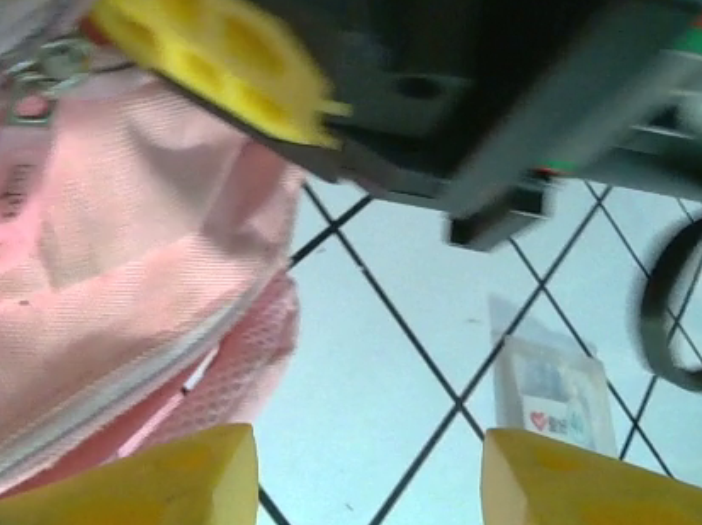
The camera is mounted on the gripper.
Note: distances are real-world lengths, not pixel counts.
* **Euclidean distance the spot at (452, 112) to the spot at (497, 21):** 1.3 cm
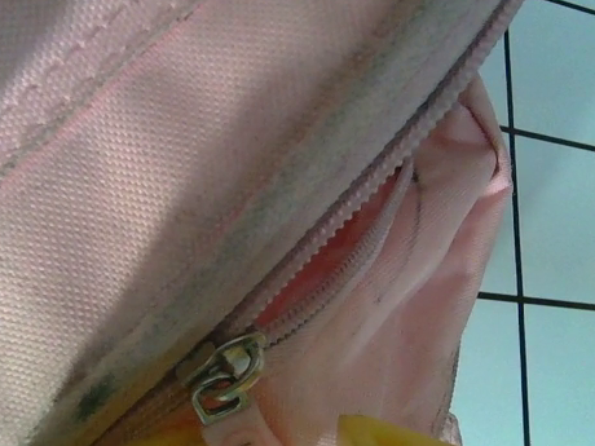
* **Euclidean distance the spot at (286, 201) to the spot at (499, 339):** 23.8 cm
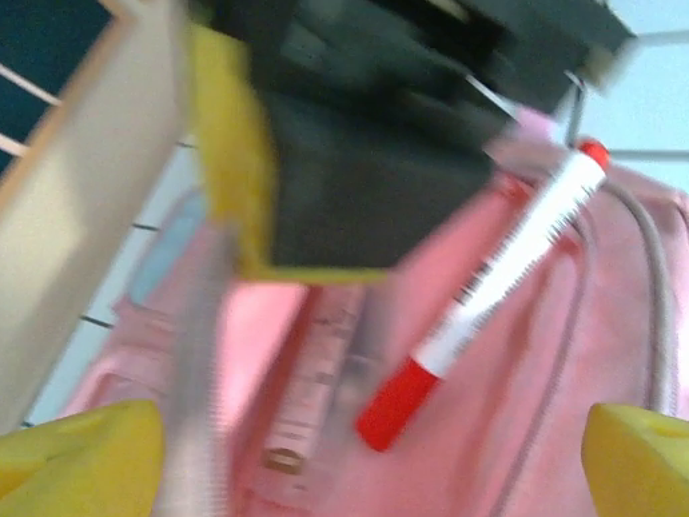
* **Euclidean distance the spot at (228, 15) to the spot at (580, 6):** 7.2 cm
